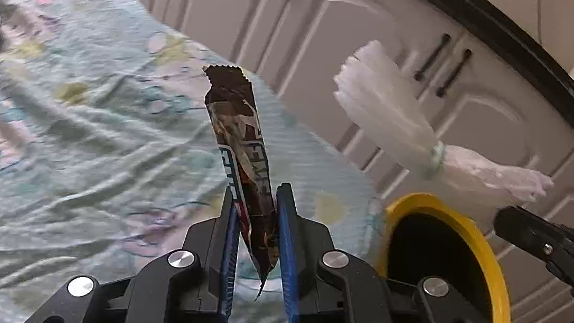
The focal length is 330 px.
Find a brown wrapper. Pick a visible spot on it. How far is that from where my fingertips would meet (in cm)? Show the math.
Where the fingertips would meet: pixel (253, 206), depth ≈ 13.1 cm
Brown wrapper: pixel (229, 101), depth ≈ 10.9 cm
Forward = object depth − fingertip depth = 10.9 − 13.1 = -2.2 cm
Right of the fingertips ≈ -0.8 cm
Down from the fingertips ≈ -4.2 cm
Distance = √(forward² + right² + down²) = √((-2.2)² + (-0.8)² + (-4.2)²) = 4.8 cm
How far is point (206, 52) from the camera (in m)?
0.36
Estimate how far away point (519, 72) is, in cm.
50.1
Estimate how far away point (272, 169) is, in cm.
27.2
